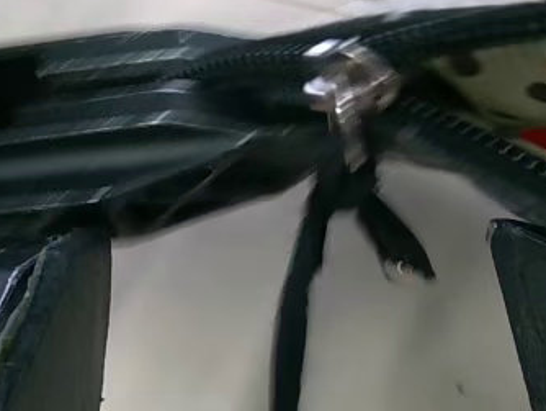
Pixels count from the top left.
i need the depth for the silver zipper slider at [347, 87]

Depth: 8.2cm.

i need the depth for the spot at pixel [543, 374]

Depth: 8.7cm.

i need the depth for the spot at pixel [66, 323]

Depth: 7.2cm.

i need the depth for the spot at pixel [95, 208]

Depth: 9.4cm.

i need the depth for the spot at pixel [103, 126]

Depth: 9.5cm.

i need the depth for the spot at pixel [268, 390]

Depth: 14.5cm.

